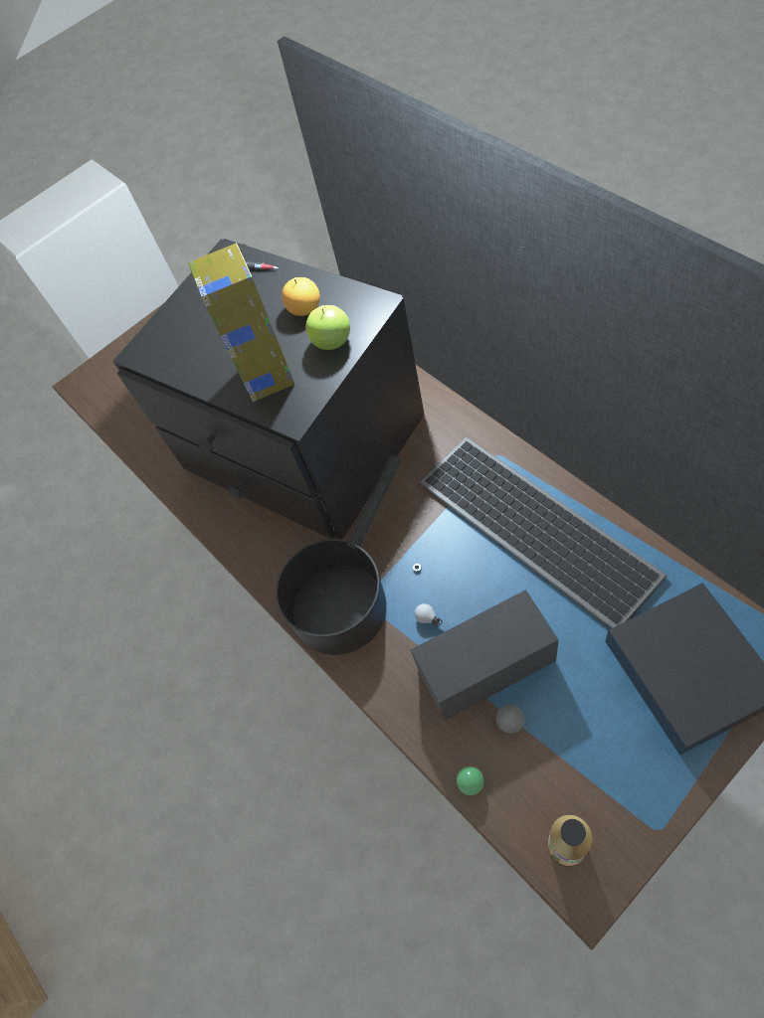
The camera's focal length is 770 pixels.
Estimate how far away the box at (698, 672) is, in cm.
106.6
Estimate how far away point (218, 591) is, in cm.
241.2
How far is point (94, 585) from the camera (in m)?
2.495
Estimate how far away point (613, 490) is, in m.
1.807
